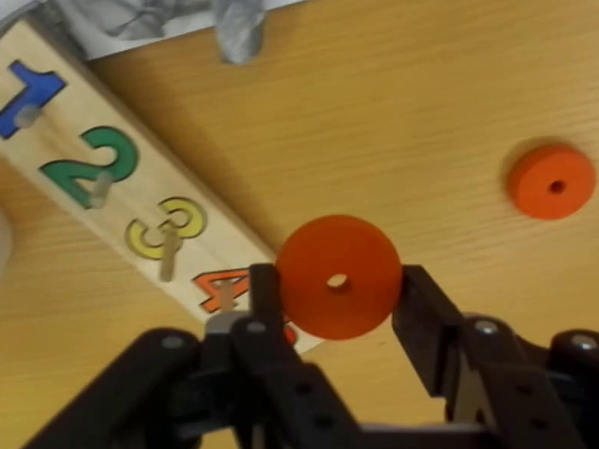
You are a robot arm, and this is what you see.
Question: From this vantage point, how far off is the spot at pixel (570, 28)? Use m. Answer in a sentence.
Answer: In this image, the depth of the spot at pixel (570, 28) is roughly 0.241 m.

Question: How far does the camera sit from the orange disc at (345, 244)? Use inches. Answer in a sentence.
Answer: The camera is separated from the orange disc at (345, 244) by 6.3 in.

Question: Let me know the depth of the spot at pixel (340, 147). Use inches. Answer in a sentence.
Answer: In this image, the depth of the spot at pixel (340, 147) is roughly 10.3 in.

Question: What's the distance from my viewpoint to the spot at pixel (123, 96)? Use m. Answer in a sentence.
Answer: The z-distance from the camera to the spot at pixel (123, 96) is 0.243 m.

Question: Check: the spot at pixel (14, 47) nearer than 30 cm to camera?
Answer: yes

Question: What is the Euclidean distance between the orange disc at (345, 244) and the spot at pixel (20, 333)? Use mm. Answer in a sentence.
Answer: The 3D distance between the orange disc at (345, 244) and the spot at pixel (20, 333) comes to 243 mm.

